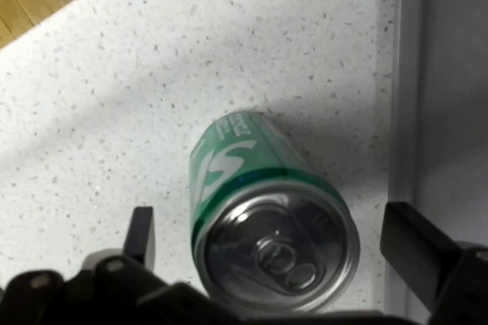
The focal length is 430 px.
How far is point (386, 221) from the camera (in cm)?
15.9
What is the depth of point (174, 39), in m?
0.223
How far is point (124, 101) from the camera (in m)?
0.234
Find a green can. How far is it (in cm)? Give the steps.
Pixel: (269, 210)
Edge pixels: (190, 215), (348, 209)
Apparent span = sqrt((348 - 190)^2 + (215 - 209)^2) = 158 px
Real span: about 5.2 cm
Depth = focal length * real span / apparent span = 430 * 5.2 / 158 = 14.2 cm
